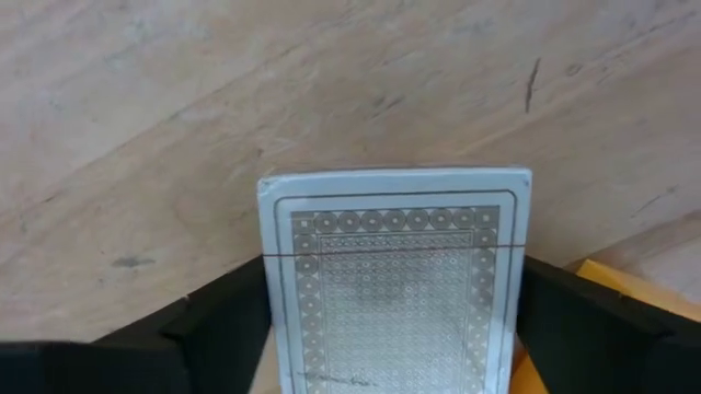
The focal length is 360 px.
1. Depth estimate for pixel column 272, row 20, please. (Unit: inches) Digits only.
3.6
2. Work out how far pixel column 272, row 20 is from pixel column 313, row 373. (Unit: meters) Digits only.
0.096
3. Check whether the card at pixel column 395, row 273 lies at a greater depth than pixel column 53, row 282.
no
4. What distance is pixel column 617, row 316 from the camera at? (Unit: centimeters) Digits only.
6.4
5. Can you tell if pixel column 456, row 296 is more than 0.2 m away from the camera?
no
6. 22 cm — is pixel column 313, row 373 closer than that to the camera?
yes
